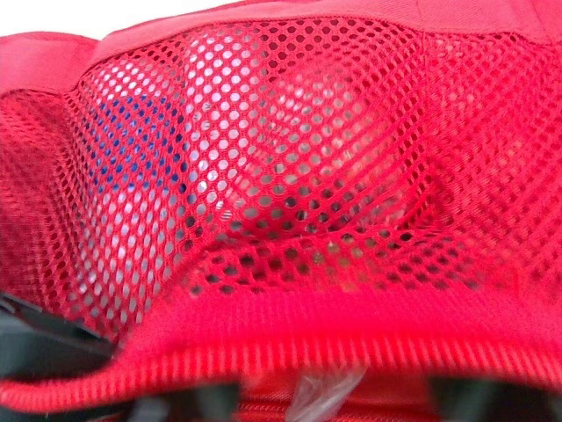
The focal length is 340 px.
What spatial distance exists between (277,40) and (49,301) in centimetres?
10.4

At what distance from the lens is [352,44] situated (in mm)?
106

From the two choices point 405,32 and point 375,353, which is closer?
point 375,353

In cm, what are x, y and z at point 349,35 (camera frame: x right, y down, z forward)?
(2.1, -5.4, 10.7)

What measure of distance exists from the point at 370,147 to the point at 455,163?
0.025 metres

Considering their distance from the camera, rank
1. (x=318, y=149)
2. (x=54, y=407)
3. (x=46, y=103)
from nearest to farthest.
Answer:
(x=54, y=407), (x=318, y=149), (x=46, y=103)

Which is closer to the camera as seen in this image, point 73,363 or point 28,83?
point 73,363

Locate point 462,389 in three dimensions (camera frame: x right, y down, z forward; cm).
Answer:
(3.2, 3.2, 6.1)

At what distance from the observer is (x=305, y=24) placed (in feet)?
0.360

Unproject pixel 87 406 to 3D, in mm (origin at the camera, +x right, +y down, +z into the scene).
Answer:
(-37, 38, 65)

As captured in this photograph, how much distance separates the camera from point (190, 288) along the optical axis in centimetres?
8.4

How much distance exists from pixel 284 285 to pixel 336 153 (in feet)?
0.125

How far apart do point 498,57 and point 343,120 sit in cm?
5.7

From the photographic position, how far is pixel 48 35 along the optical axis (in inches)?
6.18

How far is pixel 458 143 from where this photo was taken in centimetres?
10.2

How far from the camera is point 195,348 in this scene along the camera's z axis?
0.060m

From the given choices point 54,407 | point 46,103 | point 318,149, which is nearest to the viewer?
point 54,407

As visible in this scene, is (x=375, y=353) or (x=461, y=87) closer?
(x=375, y=353)

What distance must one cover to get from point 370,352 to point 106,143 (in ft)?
0.315

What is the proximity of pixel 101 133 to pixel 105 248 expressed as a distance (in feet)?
0.126

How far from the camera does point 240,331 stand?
0.063 m

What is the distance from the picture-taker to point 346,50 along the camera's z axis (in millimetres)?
105

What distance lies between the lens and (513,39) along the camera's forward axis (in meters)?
0.111
